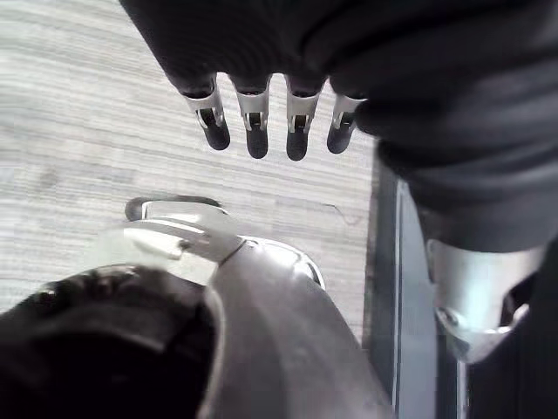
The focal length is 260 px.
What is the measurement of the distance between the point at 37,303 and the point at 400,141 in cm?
25.2

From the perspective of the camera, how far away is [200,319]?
0.611 ft

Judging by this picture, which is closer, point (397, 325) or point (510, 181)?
point (510, 181)

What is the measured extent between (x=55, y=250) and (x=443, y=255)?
2.131 feet

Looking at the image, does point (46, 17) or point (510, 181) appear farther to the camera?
point (46, 17)

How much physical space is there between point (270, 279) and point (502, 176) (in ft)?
0.562

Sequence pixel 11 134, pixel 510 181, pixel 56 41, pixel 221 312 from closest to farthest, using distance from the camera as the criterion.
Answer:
1. pixel 510 181
2. pixel 221 312
3. pixel 11 134
4. pixel 56 41

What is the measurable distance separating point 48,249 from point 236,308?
0.534 metres

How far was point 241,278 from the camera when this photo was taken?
0.205 metres

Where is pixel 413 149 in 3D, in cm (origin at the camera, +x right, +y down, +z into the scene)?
(3.1, -1.7, 6.6)

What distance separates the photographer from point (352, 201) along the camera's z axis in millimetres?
690

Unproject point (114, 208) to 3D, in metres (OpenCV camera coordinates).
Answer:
(-0.351, -0.018, 0.542)

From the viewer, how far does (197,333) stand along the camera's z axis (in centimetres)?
17.8

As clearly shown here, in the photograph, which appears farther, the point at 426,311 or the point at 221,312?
the point at 426,311

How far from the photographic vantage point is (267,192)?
63.4cm

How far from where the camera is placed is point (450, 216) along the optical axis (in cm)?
7.2

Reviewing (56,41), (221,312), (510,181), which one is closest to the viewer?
(510,181)

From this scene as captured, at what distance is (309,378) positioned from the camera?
0.137 m

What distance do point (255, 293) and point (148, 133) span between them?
21.06 inches

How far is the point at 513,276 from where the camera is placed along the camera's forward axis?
0.074 metres

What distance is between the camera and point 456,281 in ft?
0.270

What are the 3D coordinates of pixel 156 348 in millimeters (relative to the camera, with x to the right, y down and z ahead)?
(-83, 84, 169)

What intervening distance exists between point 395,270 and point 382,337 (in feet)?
0.505
